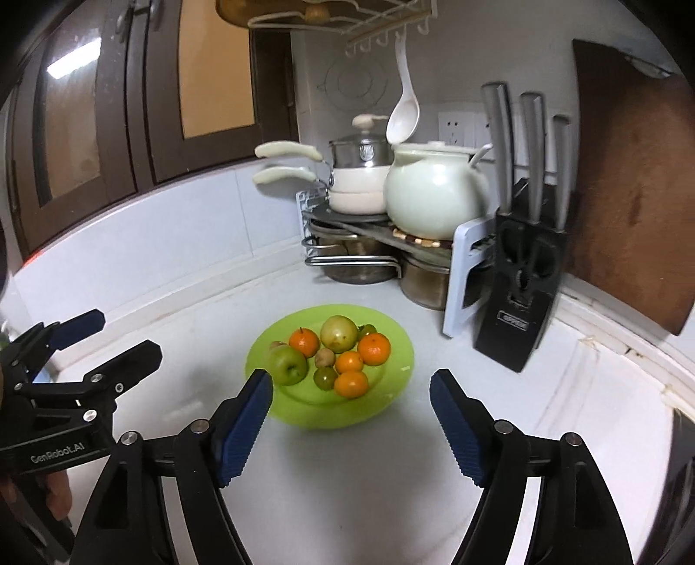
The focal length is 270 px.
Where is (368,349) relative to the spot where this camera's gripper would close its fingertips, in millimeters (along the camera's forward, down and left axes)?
(195, 26, -19)

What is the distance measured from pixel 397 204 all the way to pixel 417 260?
0.332 ft

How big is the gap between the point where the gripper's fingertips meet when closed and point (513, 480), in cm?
9.1

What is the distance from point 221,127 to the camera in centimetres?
46.3

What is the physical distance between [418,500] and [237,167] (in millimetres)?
625

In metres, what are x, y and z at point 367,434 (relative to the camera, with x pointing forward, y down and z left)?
(0.260, 0.145, -0.017)

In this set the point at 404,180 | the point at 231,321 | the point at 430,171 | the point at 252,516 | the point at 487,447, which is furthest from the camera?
the point at 231,321

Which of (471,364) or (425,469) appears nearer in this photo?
(425,469)

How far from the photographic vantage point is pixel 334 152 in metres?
0.453

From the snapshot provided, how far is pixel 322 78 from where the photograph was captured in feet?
1.451

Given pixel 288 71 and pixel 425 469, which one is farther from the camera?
pixel 288 71

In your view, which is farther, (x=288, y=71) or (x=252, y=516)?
(x=288, y=71)

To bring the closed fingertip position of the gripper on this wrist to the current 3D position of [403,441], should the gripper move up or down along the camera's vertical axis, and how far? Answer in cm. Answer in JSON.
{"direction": "down", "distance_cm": 11.2}

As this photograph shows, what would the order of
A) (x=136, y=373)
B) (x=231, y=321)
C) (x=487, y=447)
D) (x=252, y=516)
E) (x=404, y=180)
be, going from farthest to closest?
(x=231, y=321), (x=404, y=180), (x=252, y=516), (x=136, y=373), (x=487, y=447)

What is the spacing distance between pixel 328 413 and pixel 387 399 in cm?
6.7

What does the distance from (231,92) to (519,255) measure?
0.655m

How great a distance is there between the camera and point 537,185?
0.186 meters

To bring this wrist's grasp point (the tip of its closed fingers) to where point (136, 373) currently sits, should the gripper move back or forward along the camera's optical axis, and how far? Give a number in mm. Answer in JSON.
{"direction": "back", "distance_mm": 26}

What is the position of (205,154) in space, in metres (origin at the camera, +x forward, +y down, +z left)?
(0.461, -0.316, 0.318)

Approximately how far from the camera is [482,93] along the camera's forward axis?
0.161 metres

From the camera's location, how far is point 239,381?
33.2 centimetres

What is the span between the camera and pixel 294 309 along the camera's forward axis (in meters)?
0.470

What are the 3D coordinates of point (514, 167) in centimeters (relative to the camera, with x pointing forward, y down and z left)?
(19.9, -12.5, -15.5)

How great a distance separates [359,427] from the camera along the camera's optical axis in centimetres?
26.8

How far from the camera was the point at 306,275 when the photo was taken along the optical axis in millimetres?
576

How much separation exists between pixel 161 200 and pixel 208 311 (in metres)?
0.246

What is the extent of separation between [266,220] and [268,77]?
367 millimetres
